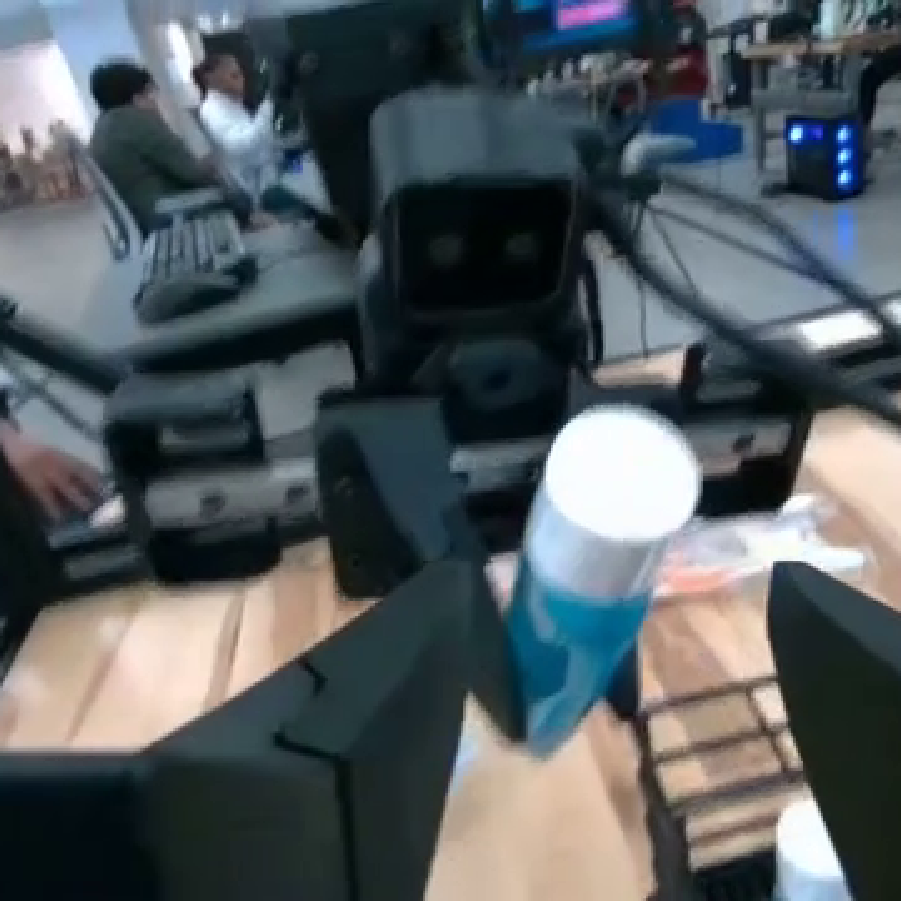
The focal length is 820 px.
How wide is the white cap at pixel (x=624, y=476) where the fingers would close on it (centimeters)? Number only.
2.1

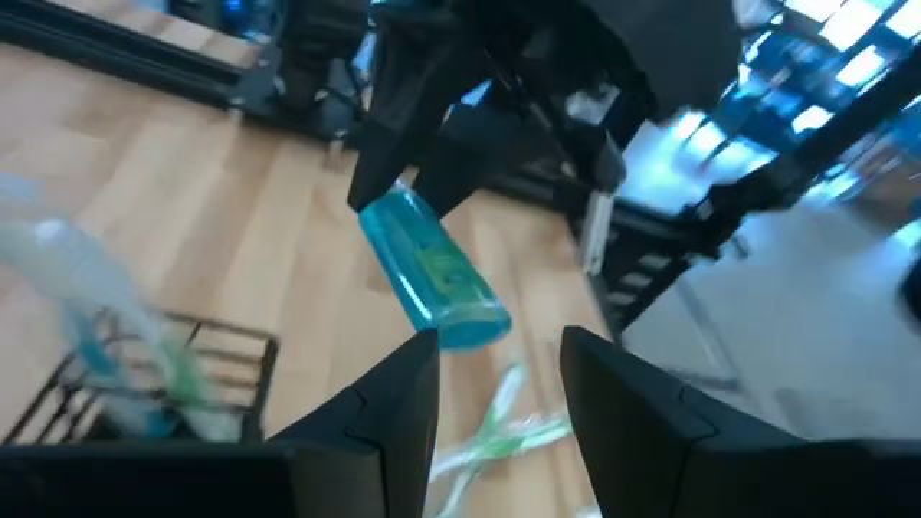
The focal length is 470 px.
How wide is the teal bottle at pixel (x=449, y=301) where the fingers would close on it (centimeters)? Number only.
2.8

